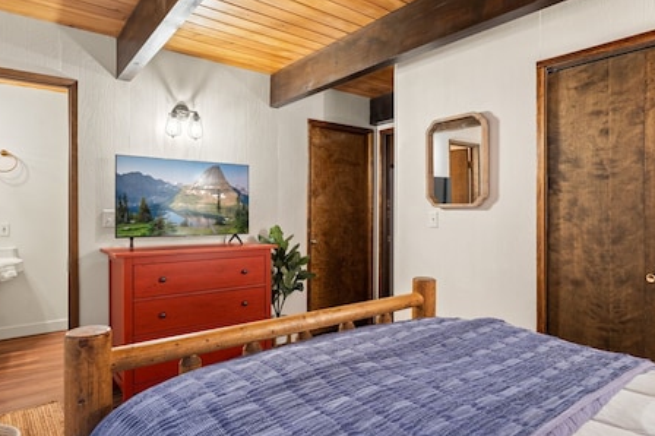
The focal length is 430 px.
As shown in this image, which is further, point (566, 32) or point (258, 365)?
point (566, 32)

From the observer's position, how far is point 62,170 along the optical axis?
14.6ft

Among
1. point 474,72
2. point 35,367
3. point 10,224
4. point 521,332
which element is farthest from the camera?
point 10,224

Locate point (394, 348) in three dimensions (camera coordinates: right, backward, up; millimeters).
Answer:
(228, -1479, -448)

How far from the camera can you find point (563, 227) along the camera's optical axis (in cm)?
238

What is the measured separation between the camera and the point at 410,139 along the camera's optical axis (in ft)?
10.5

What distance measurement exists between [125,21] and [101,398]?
2503 mm

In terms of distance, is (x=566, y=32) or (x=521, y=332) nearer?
(x=521, y=332)

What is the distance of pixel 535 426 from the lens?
3.16 ft

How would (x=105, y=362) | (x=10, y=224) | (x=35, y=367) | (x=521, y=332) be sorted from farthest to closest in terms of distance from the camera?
(x=10, y=224) → (x=35, y=367) → (x=521, y=332) → (x=105, y=362)

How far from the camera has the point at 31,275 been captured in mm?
4270

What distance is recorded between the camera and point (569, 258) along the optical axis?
7.75 ft

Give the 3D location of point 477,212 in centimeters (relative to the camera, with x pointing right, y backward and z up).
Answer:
(95, -274, 3)

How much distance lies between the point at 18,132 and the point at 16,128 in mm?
44

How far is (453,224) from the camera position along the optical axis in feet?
9.42

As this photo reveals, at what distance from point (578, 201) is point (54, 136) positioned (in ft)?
15.4

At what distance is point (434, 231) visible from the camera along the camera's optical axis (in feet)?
9.83

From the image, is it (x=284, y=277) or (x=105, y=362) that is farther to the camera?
(x=284, y=277)

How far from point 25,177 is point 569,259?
478cm

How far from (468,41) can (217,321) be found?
8.35ft

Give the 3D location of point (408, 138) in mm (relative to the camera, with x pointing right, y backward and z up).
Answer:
(604, -3197, 594)

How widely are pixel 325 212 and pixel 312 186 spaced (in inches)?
12.4

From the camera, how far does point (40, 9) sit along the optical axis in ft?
8.66
